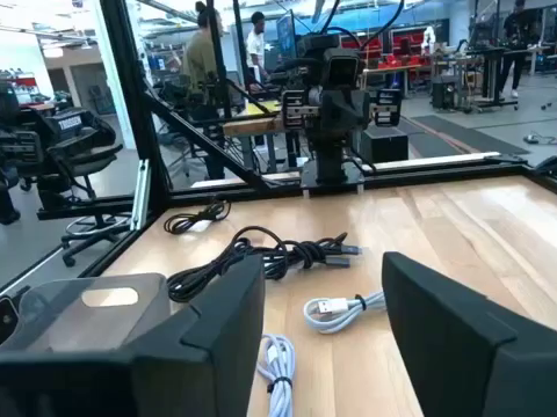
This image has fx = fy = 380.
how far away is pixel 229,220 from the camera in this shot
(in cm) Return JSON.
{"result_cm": 70.6}

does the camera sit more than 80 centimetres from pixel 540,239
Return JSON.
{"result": false}

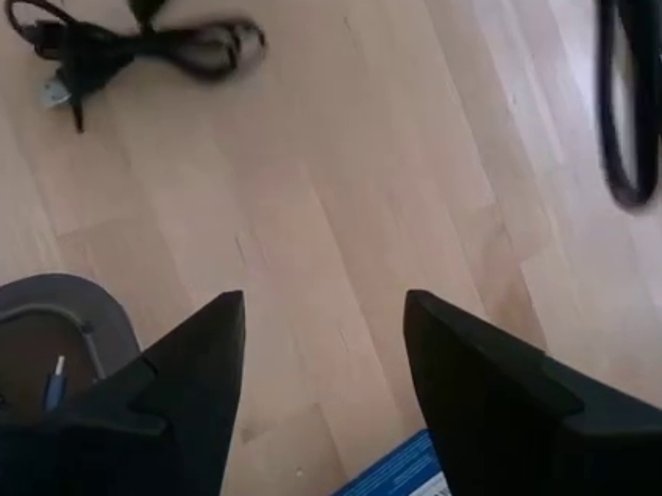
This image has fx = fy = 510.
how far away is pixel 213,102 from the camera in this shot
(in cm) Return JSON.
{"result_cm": 27.6}

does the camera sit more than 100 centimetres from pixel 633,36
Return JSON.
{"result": false}

